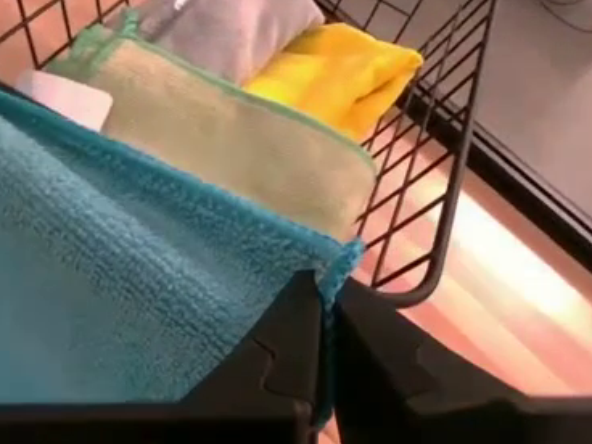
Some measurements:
depth reading for the spot at (232, 28)	12.2 in
range the spot at (362, 362) to the spot at (232, 28)	10.9 in
depth to the spot at (570, 367)	13.3 in
straight-line distance the spot at (293, 182) to the spot at (37, 89)	5.3 in
the spot at (362, 362) camera distance	2.9 in
